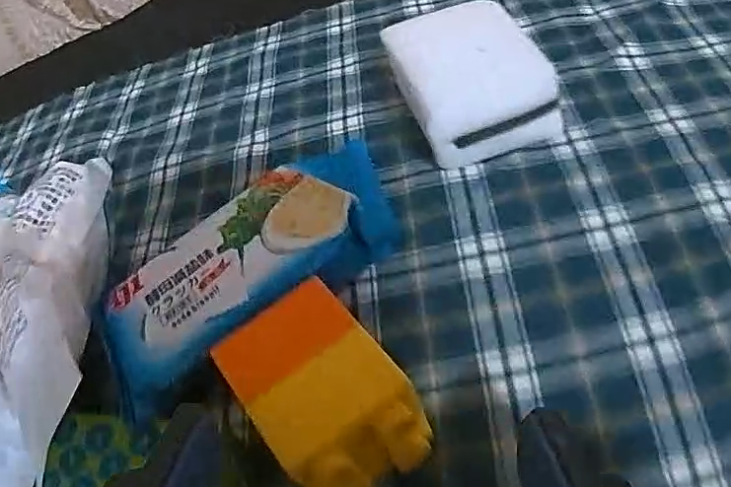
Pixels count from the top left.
- To find the blue biscuit packet at (x=246, y=269) in a copy of this photo flipped top-to-bottom, should you look on the right or left?
- Left.
- If this photo were rotated 180 degrees, which would then sit nearer the top edge, the blue biscuit packet at (x=246, y=269) or the orange-and-yellow brick at (x=325, y=387)?
- The orange-and-yellow brick.
